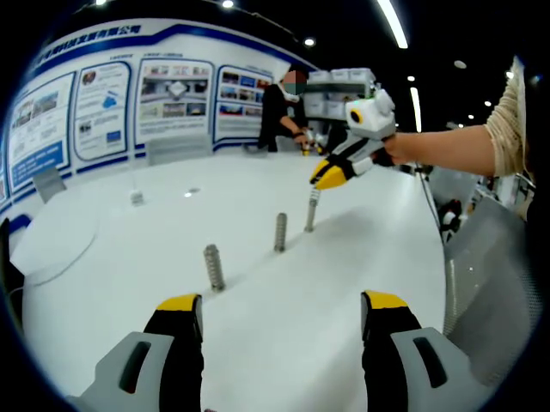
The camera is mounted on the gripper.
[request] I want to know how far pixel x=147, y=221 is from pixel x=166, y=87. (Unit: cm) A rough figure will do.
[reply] They're about 201 centimetres apart.
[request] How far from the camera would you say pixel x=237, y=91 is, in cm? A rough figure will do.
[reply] About 204 centimetres.
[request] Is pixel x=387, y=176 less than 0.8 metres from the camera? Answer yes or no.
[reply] no
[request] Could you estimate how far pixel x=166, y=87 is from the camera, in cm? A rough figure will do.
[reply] About 139 centimetres from the camera.
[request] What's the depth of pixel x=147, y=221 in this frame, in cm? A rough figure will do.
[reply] It's roughly 30 centimetres from the lens.
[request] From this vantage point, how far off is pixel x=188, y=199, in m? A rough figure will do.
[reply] I'd say 0.41 metres.
